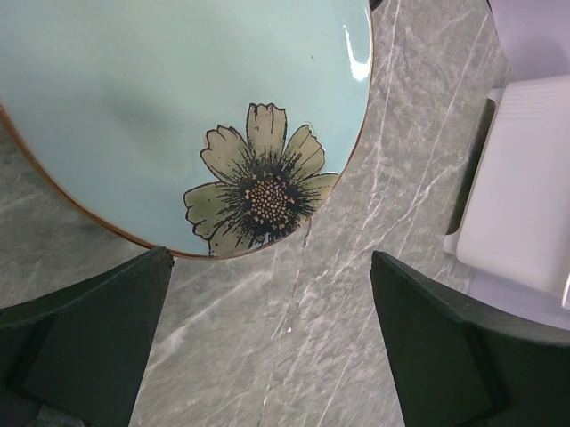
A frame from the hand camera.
which nearer pixel (454,277) or pixel (356,350)	pixel (356,350)
pixel (87,245) observed depth	18.7cm
pixel (52,229) vs pixel (44,365) nearer camera	pixel (44,365)
est. distance pixel (454,277) to pixel (87,245)	63.8cm
pixel (509,154) depth estimate	51.9cm
camera range to pixel (353,287)	39.5cm
pixel (509,154) to pixel (353,287) straight line	33.8cm
